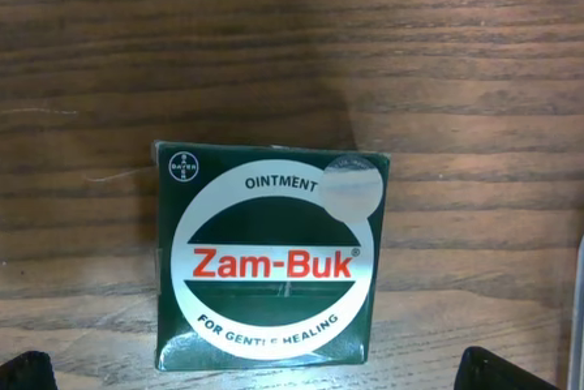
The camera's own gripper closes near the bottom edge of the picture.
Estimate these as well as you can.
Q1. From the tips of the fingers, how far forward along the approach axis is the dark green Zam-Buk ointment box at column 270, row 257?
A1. 2.6 centimetres

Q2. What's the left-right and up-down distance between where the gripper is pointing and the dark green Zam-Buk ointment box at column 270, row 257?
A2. right by 0.7 centimetres, then up by 1.4 centimetres

